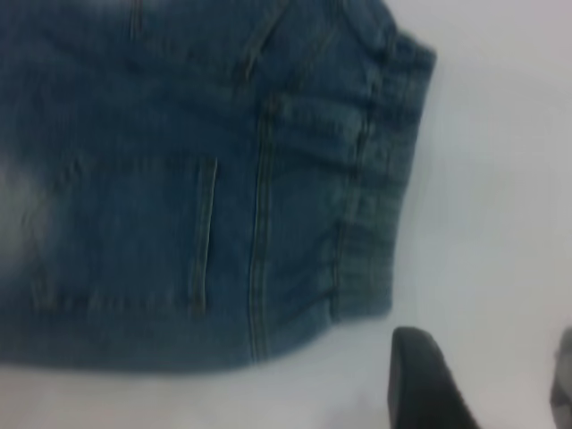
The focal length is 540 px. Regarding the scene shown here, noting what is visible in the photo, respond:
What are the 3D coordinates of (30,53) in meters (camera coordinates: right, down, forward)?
(-0.192, -0.128, 0.421)

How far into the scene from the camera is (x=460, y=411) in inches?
3.53

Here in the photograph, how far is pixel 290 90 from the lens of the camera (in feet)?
1.374

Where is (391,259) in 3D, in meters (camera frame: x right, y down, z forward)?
(0.077, 0.028, 0.380)

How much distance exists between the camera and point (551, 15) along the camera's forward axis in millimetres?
452

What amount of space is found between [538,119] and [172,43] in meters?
0.288

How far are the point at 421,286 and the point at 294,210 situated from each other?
4.07 inches

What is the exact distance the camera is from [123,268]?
36.9 cm

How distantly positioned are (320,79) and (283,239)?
0.439ft

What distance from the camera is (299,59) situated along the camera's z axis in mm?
430

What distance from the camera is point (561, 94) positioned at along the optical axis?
0.428 m

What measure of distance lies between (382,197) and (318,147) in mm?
59

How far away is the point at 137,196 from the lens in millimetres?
387

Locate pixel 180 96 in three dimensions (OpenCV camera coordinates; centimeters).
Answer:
(-7.7, -9.4, 41.5)

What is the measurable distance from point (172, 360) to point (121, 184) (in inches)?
5.06

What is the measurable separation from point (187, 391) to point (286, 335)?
0.074m

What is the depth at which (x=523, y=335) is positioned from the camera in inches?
14.61

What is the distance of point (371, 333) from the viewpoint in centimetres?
37.0
